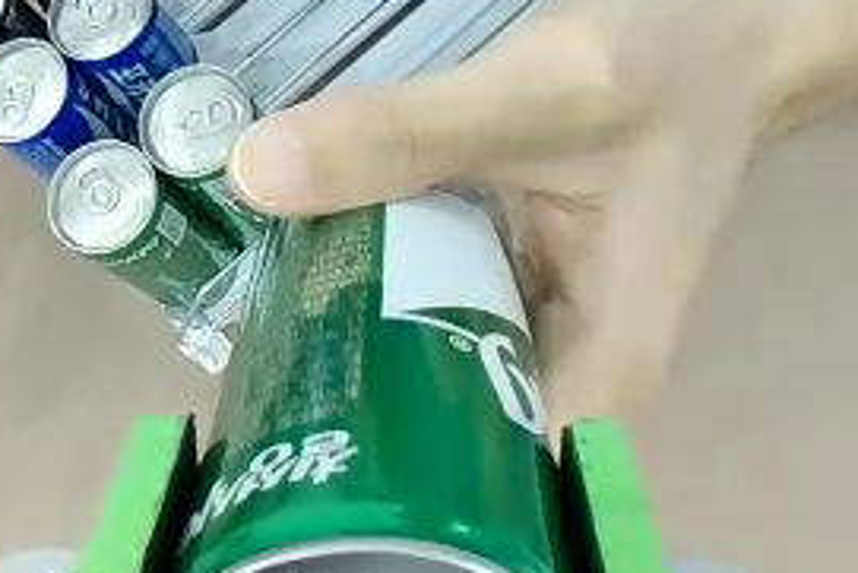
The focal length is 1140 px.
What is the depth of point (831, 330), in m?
0.543
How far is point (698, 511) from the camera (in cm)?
52.9
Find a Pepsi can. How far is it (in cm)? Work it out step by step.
Pixel: (36, 106)
Opposite edges: (5, 145), (79, 71)
Span in the image = √((79 - 5)² + (145 - 71)²) = 105 px
Physical span ≈ 4.8 cm
Distance = focal length × physical span / span in the image = 1140 × 4.8 / 105 = 52.1 cm
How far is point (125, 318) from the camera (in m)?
0.618
